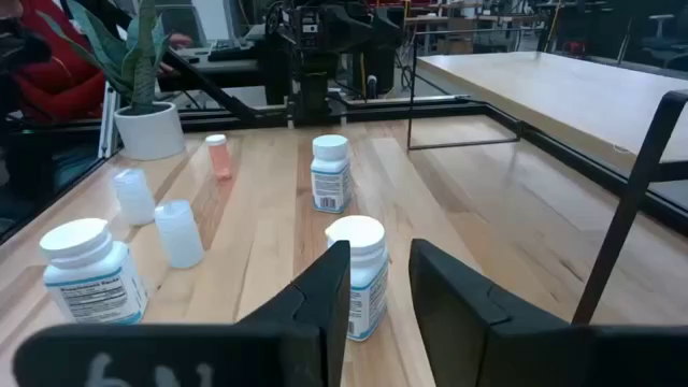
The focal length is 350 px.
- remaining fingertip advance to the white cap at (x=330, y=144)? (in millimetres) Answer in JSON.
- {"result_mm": 288}
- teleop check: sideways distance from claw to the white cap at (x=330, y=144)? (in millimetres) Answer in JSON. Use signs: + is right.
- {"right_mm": -31}
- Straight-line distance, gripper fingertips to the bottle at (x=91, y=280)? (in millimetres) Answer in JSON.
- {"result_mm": 245}
